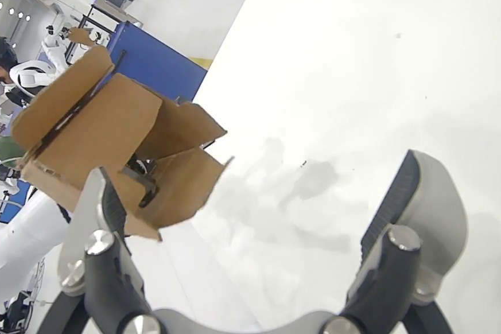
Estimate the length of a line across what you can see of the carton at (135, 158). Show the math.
Actual span: about 12.2 cm
Edges: (35, 97), (205, 202)
Span in the image = sqrt((205 - 35)^2 + (202 - 97)^2) = 200 px
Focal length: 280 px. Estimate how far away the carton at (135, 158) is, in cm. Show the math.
Depth = focal length * actual span / span in the image = 280 * 12.2 / 200 = 17.1 cm
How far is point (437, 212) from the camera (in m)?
0.076
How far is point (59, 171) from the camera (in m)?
0.151
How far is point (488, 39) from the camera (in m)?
0.274
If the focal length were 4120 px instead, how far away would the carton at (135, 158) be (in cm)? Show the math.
Depth = focal length * actual span / span in the image = 4120 * 12.2 / 200 = 251.3 cm
